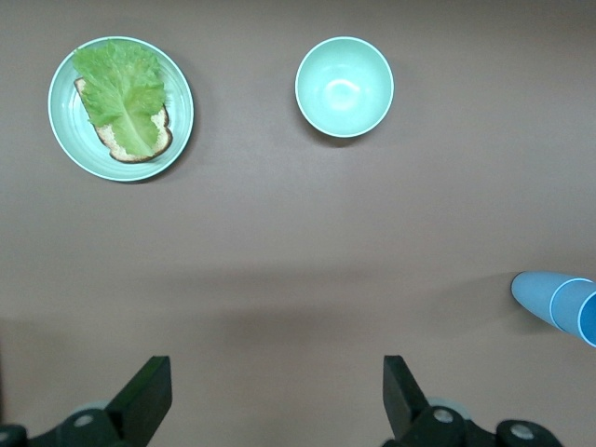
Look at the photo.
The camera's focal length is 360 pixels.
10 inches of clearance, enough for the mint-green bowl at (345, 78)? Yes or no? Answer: Yes.
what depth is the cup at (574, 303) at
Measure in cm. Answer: 45.4 centimetres.
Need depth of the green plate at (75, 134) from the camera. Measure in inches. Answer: 20.1 inches.
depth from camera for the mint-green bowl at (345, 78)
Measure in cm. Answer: 52.3 centimetres.
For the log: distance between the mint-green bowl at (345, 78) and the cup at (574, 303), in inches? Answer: 16.8 inches.
